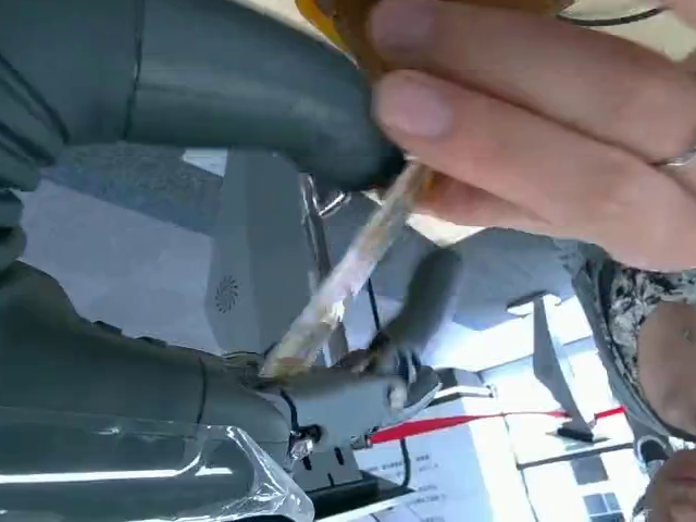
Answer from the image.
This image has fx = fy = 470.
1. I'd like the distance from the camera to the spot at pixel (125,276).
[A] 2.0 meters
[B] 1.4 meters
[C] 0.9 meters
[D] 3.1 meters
A
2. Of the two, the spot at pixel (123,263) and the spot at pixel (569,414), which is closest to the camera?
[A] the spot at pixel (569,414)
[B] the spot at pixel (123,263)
B
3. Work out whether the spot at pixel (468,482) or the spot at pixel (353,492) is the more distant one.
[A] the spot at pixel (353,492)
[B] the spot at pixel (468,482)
B
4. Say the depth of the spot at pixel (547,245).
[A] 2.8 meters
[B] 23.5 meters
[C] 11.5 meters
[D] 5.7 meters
A
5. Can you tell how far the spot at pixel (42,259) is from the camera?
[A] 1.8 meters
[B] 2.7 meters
A
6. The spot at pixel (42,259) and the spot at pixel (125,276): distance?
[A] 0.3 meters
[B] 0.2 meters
A
